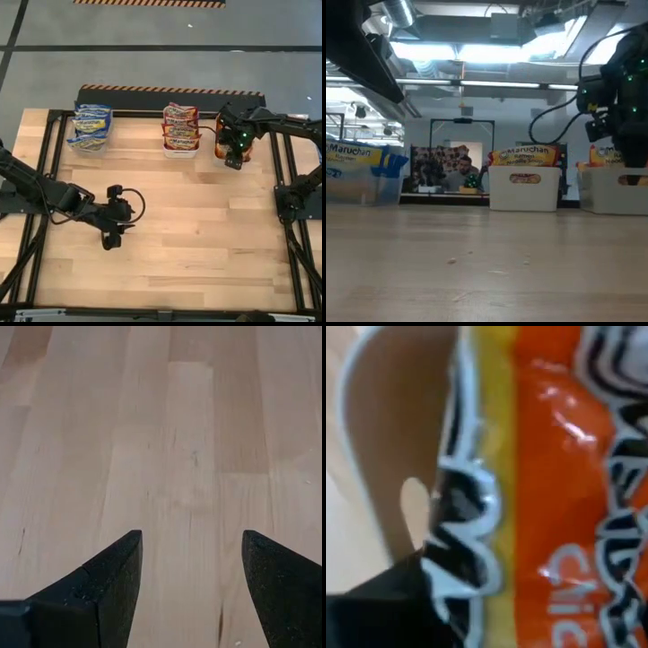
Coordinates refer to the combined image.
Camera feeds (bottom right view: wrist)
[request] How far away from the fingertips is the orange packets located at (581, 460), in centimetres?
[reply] 5.9 centimetres, roughly.
